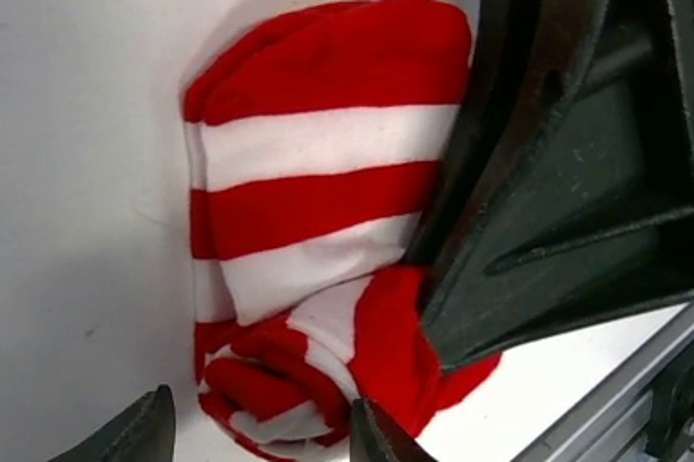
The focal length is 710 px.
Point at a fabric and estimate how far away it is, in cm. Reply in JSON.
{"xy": [321, 118], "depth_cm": 16.0}
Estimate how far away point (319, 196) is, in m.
0.166
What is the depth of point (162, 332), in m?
0.162
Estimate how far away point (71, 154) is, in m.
0.136
